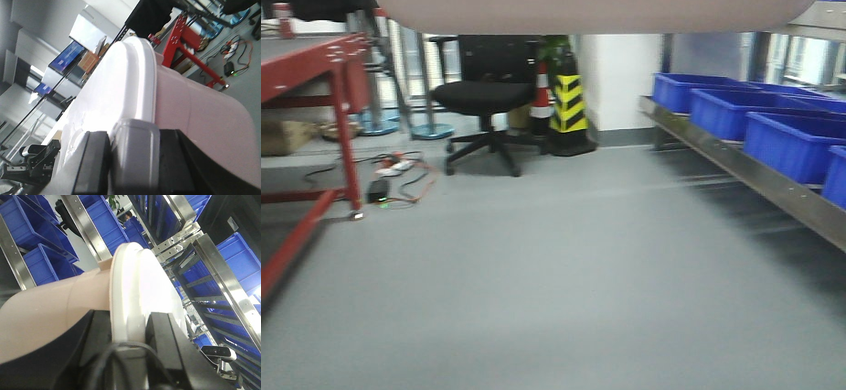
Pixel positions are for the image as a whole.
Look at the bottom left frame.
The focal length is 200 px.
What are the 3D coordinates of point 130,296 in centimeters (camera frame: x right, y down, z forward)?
(0.3, 0.7, 10.9)

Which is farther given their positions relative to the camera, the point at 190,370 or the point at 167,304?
the point at 167,304

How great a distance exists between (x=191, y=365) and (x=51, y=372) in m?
0.047

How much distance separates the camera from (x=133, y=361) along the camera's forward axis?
0.092 meters

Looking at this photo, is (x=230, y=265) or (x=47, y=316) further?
(x=230, y=265)

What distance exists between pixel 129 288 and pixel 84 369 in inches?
1.95

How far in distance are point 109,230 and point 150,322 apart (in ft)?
4.078

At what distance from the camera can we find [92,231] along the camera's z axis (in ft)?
3.716

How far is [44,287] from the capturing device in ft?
0.551

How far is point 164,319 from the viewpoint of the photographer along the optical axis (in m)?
0.105

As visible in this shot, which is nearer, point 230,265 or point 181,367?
point 181,367

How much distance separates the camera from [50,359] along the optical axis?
0.226 feet

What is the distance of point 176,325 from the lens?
103 mm

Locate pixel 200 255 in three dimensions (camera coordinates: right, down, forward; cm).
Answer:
(41.0, -15.3, 110.0)

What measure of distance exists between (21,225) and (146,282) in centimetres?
145.7

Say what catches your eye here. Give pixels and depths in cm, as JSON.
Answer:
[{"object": "white bin", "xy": [53, 312], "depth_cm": 14.5}]

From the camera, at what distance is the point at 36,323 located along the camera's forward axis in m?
0.147

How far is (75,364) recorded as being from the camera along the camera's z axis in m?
0.071
